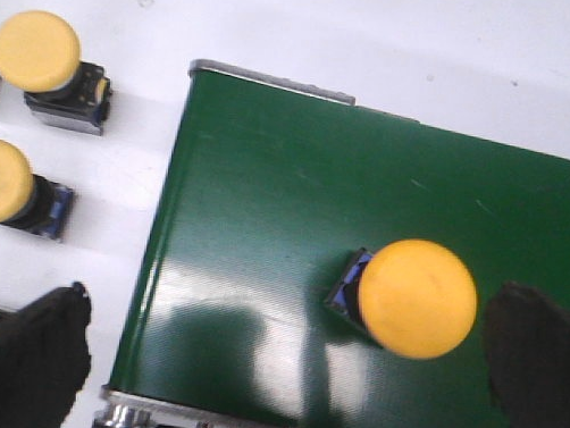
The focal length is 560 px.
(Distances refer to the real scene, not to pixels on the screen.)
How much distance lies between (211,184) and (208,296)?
0.165ft

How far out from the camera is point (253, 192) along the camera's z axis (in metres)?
0.26

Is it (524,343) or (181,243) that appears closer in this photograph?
(524,343)

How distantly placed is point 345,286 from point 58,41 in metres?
0.17

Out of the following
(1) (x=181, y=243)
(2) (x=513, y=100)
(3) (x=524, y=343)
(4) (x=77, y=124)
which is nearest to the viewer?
(3) (x=524, y=343)

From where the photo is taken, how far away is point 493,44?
0.35m

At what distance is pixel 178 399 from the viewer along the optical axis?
23.6 centimetres

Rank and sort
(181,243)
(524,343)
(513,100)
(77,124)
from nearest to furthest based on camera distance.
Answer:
1. (524,343)
2. (181,243)
3. (77,124)
4. (513,100)

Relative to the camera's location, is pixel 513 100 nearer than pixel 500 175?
No

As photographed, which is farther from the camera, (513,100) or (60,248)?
(513,100)

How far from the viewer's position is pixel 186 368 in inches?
9.39

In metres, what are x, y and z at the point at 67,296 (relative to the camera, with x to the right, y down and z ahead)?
(-0.037, 0.014, 0.095)

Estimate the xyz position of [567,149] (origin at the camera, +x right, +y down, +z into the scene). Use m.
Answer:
(0.176, -0.040, 0.346)

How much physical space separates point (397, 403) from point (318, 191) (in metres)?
0.10

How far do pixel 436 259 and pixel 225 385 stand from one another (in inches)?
4.33

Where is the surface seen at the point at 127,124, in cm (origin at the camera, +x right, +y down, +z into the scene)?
(-9.2, -5.3, 32.6)

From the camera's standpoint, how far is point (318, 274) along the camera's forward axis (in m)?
0.25

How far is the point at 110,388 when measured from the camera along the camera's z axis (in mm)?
236

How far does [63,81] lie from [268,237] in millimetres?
118

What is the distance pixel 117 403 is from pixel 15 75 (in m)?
0.15

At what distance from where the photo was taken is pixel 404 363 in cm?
24.6

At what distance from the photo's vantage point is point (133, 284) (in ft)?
1.02

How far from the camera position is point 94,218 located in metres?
0.32
